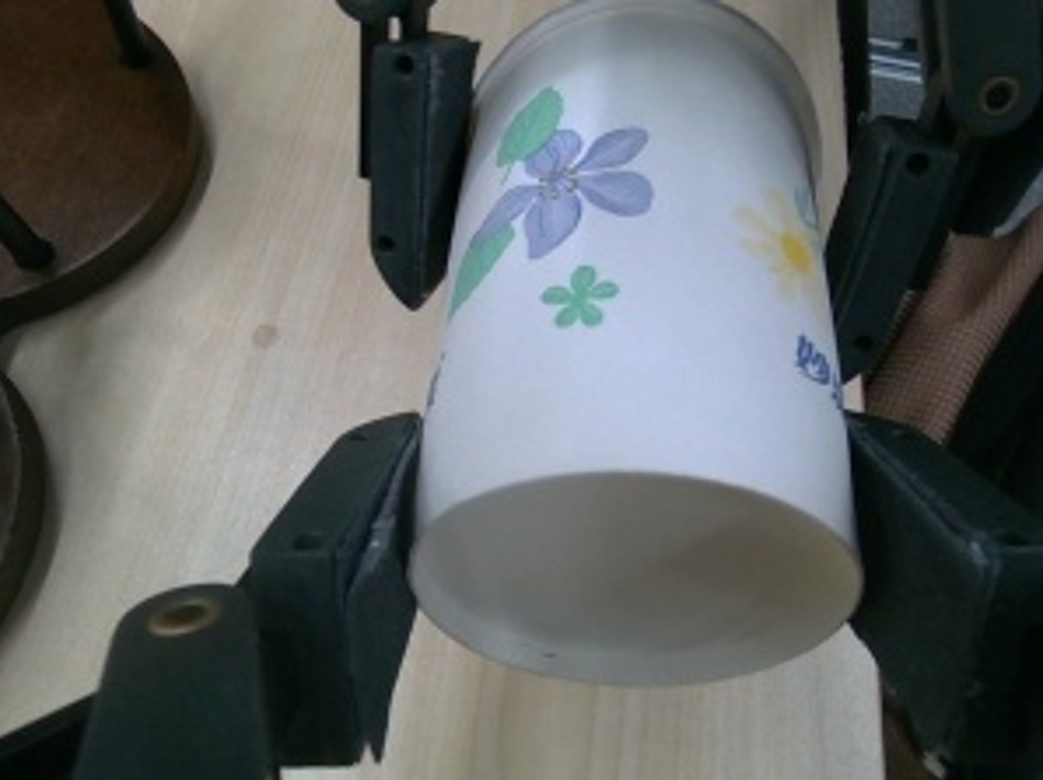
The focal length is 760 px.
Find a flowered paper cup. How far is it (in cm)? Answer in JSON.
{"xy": [631, 557], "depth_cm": 7.5}
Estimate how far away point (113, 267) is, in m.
0.180
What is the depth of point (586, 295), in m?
0.074
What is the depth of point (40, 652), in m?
0.148
